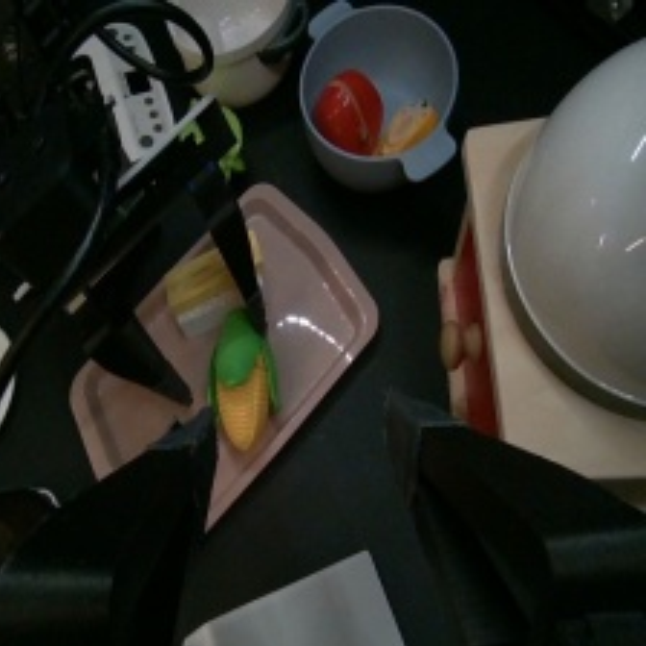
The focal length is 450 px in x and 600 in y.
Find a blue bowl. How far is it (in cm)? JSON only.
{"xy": [396, 73], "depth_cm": 37.7}
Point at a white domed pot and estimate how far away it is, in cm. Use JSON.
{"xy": [586, 174], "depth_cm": 18.2}
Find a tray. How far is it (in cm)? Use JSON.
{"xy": [310, 289], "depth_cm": 36.6}
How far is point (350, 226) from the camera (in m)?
0.379
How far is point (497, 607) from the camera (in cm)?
10.5
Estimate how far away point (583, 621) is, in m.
0.072
